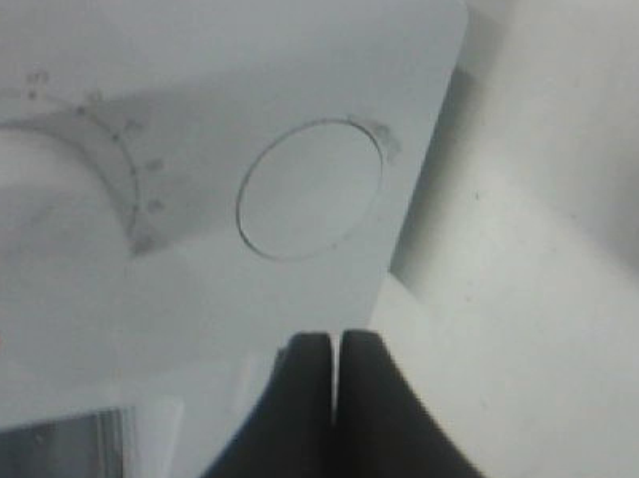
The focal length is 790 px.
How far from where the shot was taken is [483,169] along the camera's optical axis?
0.188 m

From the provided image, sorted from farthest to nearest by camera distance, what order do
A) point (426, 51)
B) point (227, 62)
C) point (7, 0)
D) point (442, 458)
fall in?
point (426, 51) → point (227, 62) → point (7, 0) → point (442, 458)

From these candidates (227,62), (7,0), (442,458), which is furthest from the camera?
(227,62)

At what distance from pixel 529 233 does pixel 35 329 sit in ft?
0.343

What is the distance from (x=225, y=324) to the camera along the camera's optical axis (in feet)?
0.593

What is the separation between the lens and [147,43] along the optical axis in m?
0.133

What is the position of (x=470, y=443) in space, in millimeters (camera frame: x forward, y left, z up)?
(200, -37, -50)

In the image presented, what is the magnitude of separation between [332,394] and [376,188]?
83mm

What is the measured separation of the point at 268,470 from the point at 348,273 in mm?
110

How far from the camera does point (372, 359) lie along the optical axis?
108 millimetres

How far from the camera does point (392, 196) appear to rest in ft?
0.597

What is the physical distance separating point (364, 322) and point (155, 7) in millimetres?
103

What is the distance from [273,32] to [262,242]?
4.8 cm

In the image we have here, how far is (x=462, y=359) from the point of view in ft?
0.658

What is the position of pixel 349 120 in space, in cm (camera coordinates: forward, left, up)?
(16.3, -0.6, 2.5)

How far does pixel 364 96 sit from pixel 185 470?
107 millimetres

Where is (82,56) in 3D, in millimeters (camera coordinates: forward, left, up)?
(129, 39, 30)

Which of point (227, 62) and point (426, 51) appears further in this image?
point (426, 51)

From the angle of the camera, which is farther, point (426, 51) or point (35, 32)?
point (426, 51)

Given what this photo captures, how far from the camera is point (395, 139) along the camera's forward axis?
17.3 centimetres

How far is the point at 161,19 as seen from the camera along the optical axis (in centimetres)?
13.2

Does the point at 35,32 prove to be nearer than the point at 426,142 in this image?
Yes

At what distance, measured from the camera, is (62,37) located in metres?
0.125
